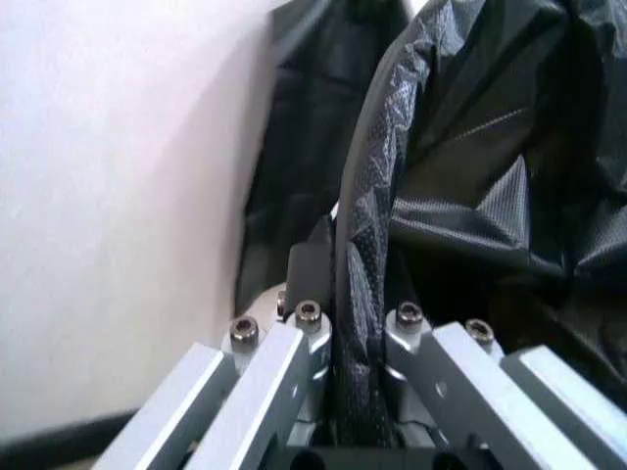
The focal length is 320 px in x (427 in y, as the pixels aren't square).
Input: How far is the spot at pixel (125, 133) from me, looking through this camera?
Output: 13 inches
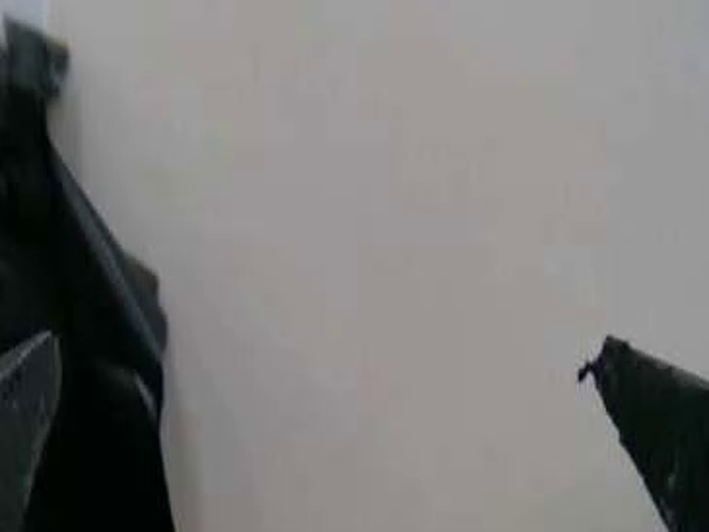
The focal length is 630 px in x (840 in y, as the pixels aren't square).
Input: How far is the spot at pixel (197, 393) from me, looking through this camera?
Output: 20 inches
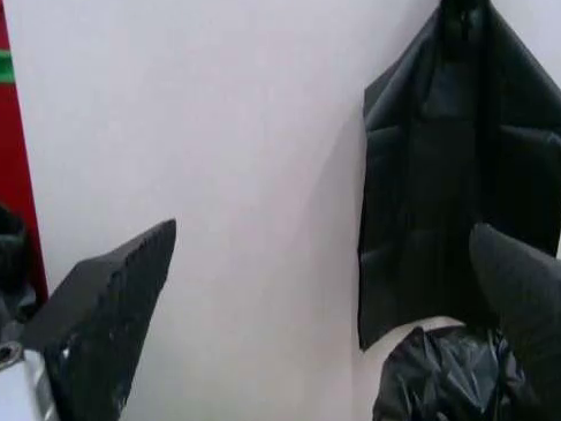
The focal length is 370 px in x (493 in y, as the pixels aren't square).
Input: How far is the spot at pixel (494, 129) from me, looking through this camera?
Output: 20 inches
